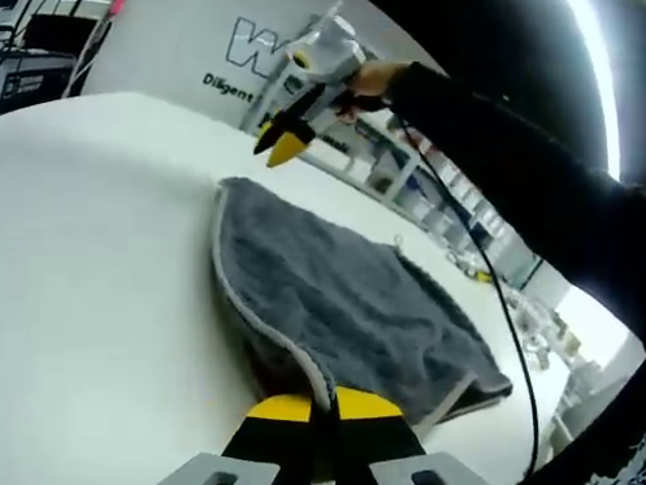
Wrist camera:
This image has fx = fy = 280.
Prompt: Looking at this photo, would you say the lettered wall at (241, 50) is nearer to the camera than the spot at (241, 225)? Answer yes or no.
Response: no

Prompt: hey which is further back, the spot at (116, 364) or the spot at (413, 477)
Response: the spot at (116, 364)

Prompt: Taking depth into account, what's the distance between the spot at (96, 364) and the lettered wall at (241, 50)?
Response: ~280.0 centimetres

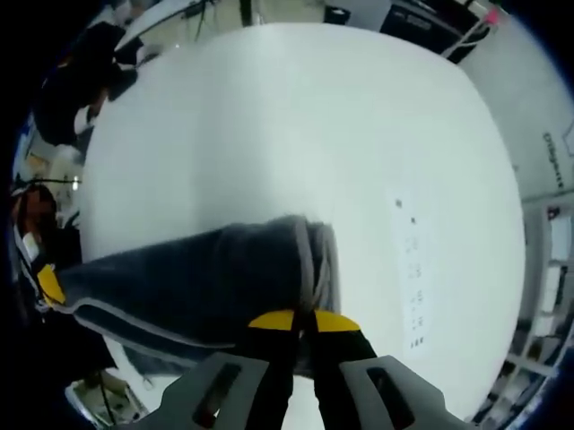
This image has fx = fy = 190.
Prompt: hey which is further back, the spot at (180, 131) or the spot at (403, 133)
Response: the spot at (403, 133)

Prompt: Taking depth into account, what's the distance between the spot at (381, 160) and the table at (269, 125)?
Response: ~16.0 centimetres

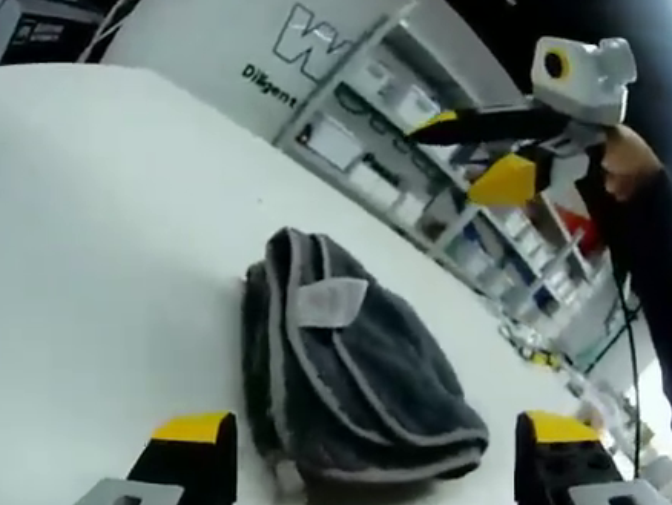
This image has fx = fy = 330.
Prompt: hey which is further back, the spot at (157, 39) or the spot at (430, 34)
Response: the spot at (430, 34)

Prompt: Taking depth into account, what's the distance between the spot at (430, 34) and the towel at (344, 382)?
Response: ~307.0 centimetres

